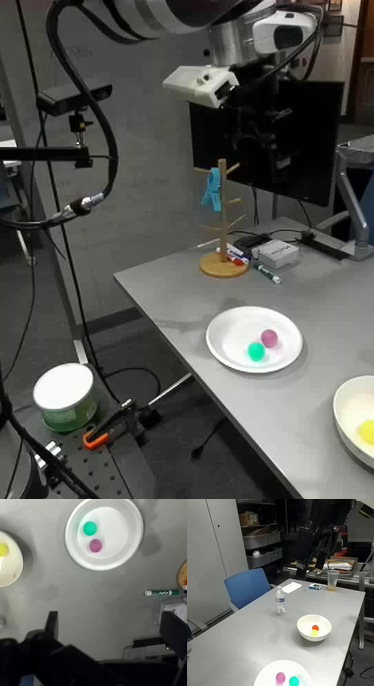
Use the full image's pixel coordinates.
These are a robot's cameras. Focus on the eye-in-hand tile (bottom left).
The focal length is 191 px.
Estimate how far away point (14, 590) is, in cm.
66.9
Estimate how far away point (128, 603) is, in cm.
71.8
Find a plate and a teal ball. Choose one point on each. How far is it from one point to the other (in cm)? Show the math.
Plate: pixel (116, 538), depth ≈ 57.5 cm
Teal ball: pixel (90, 528), depth ≈ 52.9 cm
Offset across the image ≈ 8.6 cm
Depth offset = 57.5 − 52.9 = 4.6 cm
Straight-line distance = √(offset across the image² + depth offset²) = √(8.6² + 4.6²) = 9.8 cm
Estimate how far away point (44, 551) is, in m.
0.594
